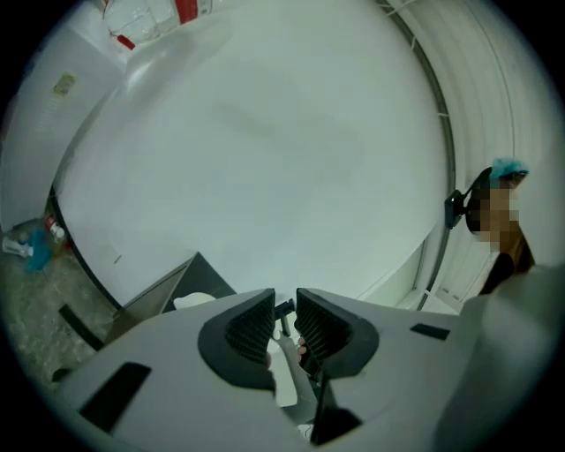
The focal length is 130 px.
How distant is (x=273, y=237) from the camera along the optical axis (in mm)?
459

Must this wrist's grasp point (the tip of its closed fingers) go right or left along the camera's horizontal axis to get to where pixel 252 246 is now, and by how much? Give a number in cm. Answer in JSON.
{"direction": "left", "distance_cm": 11.2}

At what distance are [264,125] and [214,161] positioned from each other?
0.599ft

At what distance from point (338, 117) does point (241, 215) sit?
1.615ft

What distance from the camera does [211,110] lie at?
28.9 centimetres

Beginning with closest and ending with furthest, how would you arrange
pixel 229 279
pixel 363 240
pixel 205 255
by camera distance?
1. pixel 205 255
2. pixel 229 279
3. pixel 363 240

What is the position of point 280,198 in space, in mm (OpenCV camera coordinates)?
(-8, -87, 426)

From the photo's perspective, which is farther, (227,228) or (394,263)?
(394,263)

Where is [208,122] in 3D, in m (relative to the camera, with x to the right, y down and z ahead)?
(-0.214, -0.297, 0.300)

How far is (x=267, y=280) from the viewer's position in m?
0.507

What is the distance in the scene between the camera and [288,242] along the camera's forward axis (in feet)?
1.578

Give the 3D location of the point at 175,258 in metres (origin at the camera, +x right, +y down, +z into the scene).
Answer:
(-0.380, 0.118, 0.389)

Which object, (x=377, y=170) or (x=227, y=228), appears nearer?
(x=227, y=228)

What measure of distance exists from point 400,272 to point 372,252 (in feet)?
3.506

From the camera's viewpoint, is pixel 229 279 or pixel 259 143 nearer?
pixel 259 143

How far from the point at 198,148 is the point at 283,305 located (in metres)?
0.645

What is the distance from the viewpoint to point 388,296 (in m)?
1.285

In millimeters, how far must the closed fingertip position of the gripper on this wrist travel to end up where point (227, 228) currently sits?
357

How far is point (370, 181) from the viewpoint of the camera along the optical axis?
0.498m

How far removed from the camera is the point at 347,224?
0.528 m

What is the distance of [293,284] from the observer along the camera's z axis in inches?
21.59

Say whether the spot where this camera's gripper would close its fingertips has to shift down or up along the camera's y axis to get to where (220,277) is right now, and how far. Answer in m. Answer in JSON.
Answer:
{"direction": "down", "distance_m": 0.142}

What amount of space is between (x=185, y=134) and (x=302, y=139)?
0.357m

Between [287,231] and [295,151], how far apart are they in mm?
271

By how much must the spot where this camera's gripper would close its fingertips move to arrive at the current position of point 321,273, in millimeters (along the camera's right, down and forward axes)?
(168, 166, 462)

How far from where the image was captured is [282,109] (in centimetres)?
34.0

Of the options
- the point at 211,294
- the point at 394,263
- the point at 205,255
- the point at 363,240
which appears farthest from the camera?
the point at 394,263
